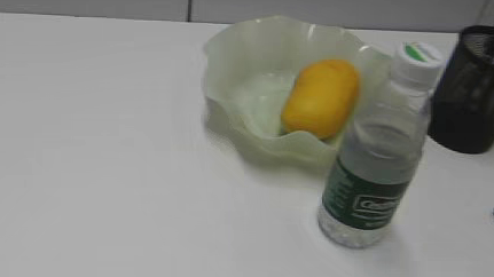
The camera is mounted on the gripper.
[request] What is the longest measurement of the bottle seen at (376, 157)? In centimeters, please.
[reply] About 17.0 centimeters.
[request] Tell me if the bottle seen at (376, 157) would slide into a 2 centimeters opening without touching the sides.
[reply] no
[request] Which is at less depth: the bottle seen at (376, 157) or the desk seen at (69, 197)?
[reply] The bottle is nearer the lens.
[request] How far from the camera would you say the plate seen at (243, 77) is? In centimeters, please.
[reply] Close to 61.1 centimeters.
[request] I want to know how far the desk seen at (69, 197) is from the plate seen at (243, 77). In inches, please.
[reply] Roughly 9.7 inches in a straight line.
